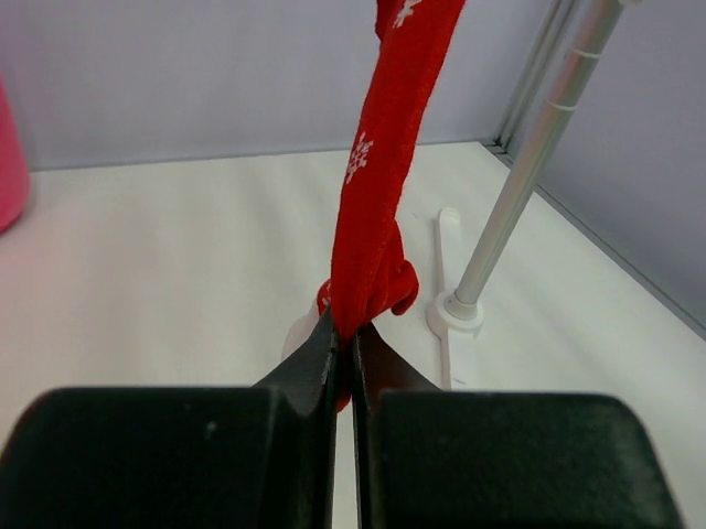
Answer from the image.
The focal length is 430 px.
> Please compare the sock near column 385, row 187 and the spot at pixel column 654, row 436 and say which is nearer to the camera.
sock near column 385, row 187
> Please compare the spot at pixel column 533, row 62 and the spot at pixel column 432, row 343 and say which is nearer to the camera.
spot at pixel column 432, row 343
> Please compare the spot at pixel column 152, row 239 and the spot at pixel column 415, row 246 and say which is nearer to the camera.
spot at pixel column 152, row 239
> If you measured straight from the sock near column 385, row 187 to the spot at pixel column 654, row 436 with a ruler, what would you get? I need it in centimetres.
46.1
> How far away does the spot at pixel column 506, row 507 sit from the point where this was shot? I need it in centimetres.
2.9
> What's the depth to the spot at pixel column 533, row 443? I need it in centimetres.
3.2
